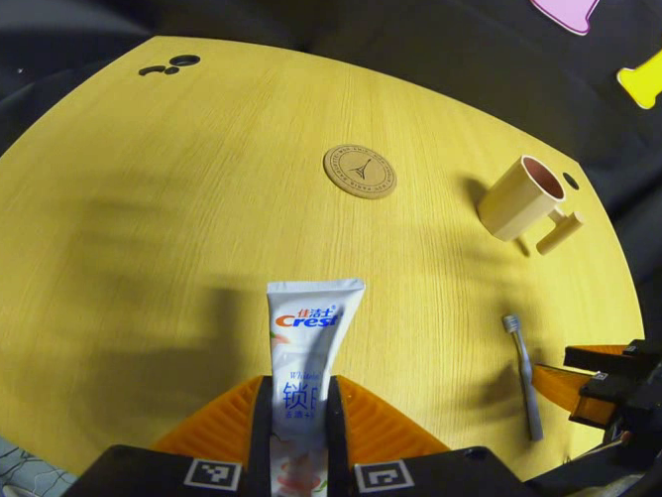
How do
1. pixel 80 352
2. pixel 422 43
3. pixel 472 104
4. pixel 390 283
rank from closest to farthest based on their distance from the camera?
pixel 80 352 → pixel 390 283 → pixel 422 43 → pixel 472 104

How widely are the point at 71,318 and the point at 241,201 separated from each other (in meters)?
0.20

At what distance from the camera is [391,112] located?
48.1cm

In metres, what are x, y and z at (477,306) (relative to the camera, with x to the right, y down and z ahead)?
(0.165, 0.073, 0.326)

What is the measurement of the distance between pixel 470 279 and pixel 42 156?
536 millimetres

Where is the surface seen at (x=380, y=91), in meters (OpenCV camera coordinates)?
(0.094, -0.321, 0.508)

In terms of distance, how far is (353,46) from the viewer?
0.47 meters

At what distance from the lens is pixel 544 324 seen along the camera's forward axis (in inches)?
13.64

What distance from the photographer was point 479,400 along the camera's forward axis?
0.874ft

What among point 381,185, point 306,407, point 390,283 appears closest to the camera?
point 306,407

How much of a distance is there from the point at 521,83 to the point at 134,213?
2.303 feet

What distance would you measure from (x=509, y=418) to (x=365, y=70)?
683 mm

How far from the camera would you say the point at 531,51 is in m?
0.39

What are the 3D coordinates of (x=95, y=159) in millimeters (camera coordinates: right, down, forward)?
(-257, -112, 266)

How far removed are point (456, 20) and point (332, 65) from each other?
10.25 inches

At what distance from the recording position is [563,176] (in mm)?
599

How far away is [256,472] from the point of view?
0.224ft

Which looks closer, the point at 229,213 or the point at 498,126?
the point at 229,213

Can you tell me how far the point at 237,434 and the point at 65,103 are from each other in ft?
1.67

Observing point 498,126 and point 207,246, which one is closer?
point 207,246

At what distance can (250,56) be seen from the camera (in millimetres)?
458

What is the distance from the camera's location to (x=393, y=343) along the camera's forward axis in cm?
27.4

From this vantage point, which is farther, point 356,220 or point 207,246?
point 356,220
